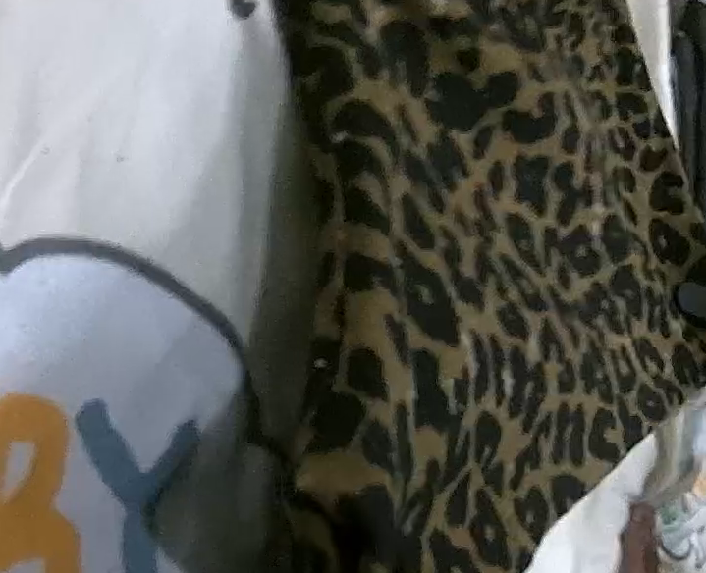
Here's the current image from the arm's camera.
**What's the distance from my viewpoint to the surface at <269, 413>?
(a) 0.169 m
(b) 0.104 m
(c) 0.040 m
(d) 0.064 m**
(a) 0.169 m

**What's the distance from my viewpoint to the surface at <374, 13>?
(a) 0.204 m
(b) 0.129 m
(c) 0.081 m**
(a) 0.204 m

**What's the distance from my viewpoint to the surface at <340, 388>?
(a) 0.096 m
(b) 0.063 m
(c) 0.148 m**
(c) 0.148 m

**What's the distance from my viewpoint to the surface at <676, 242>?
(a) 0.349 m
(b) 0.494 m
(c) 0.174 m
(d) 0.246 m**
(a) 0.349 m

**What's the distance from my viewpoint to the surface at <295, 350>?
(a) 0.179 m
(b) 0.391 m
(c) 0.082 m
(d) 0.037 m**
(a) 0.179 m

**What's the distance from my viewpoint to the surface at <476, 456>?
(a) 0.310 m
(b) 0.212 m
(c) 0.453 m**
(b) 0.212 m

